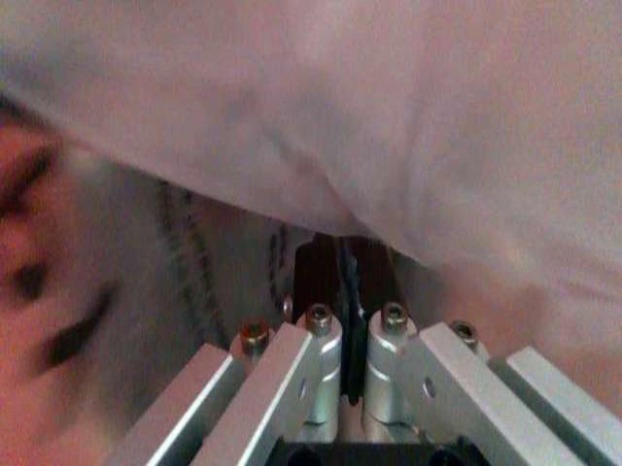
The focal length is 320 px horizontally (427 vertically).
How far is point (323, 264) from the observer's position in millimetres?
113

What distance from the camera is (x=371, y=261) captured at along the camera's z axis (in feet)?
0.37
